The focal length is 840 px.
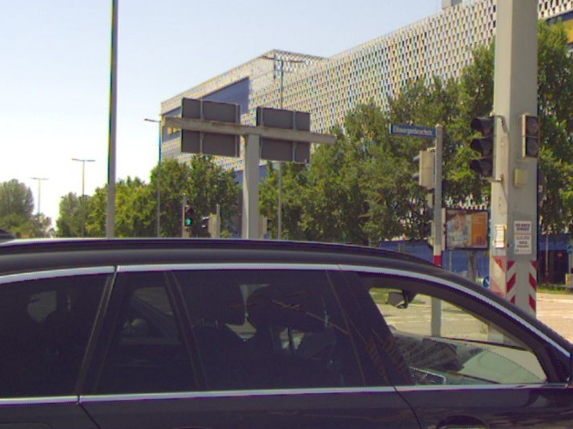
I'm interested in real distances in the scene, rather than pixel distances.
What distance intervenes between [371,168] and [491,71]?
6139 cm

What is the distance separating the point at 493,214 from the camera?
1136cm

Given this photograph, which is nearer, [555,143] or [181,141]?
[181,141]

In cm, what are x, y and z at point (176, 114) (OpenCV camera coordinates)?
(-352, -308, 2733)

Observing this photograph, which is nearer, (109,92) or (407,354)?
(407,354)

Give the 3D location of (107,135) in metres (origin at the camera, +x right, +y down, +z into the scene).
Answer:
(-4.90, -2.06, 23.46)

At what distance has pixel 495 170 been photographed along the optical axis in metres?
11.3

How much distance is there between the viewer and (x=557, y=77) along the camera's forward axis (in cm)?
6070

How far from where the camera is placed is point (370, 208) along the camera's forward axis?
7262 cm

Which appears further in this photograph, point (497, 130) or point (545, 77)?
point (545, 77)

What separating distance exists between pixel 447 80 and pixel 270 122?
50001 mm

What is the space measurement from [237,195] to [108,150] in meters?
6.19

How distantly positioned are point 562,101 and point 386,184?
1669cm

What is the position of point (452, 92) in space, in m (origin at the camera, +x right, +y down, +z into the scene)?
(14.89, -10.53, 75.50)

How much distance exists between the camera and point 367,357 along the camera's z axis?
3893 mm

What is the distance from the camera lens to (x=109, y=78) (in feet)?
77.3

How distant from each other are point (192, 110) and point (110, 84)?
499 cm

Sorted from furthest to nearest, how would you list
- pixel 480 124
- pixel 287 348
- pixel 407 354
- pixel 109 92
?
pixel 109 92
pixel 480 124
pixel 407 354
pixel 287 348

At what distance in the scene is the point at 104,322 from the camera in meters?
2.35

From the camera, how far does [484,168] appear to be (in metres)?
11.3

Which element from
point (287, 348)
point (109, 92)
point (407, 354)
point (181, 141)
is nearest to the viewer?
point (287, 348)

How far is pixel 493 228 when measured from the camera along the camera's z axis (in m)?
11.4

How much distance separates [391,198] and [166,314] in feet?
228
